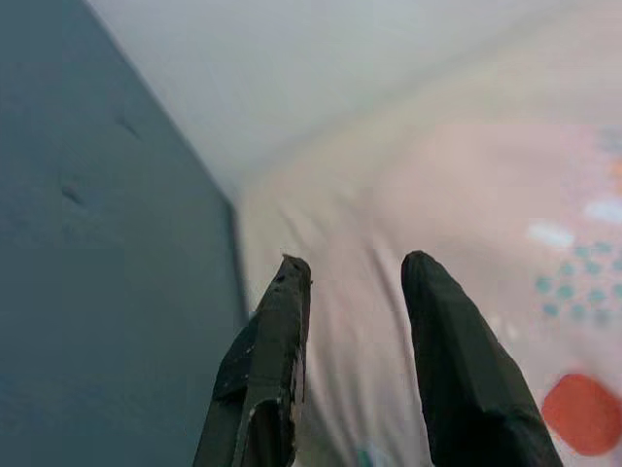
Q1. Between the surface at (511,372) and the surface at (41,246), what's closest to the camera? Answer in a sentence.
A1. The surface at (511,372) is closer.

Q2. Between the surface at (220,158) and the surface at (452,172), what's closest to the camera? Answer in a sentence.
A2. The surface at (452,172) is closer.

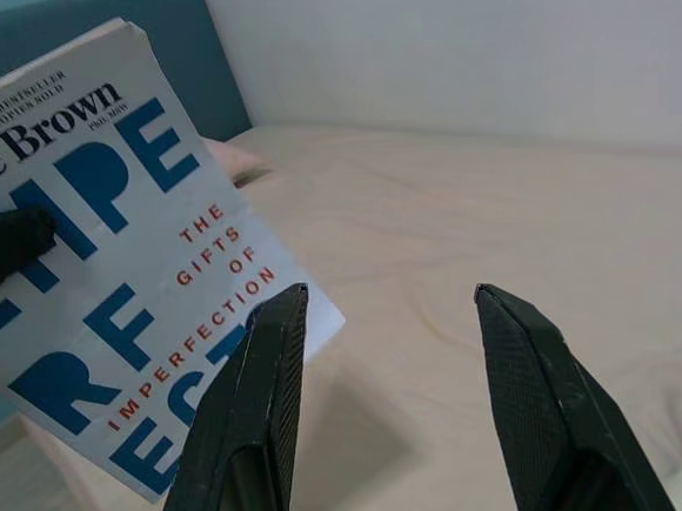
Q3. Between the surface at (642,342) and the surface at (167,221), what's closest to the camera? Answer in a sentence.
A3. The surface at (167,221) is closer.

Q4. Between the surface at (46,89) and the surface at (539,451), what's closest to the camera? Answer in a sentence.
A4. The surface at (539,451) is closer.

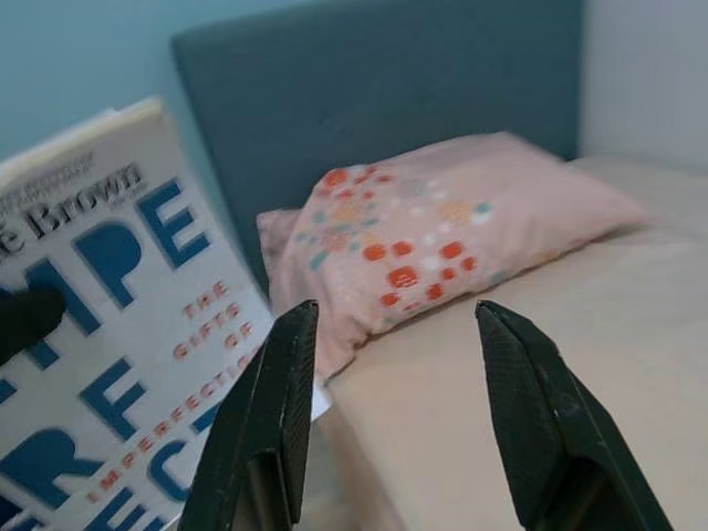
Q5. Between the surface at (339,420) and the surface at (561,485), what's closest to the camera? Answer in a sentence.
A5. The surface at (561,485) is closer.

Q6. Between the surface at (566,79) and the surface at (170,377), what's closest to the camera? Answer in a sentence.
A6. The surface at (170,377) is closer.

